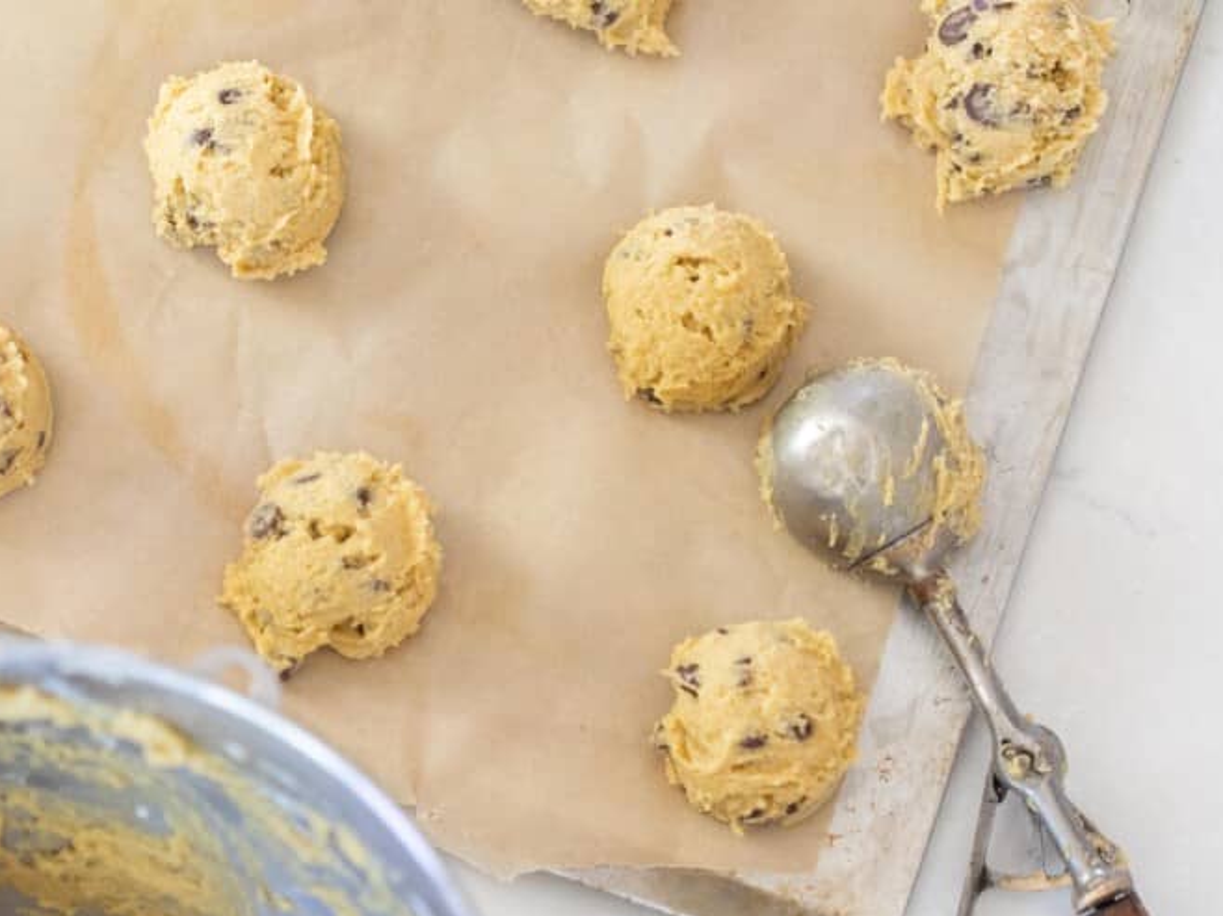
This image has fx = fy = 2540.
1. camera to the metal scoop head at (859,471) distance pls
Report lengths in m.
Around 0.557m.
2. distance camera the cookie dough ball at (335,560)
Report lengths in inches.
Around 21.7in.
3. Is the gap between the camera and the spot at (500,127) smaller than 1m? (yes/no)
Yes.
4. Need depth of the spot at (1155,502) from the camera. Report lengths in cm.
Around 58.7cm.
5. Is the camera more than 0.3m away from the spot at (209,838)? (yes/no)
Yes.
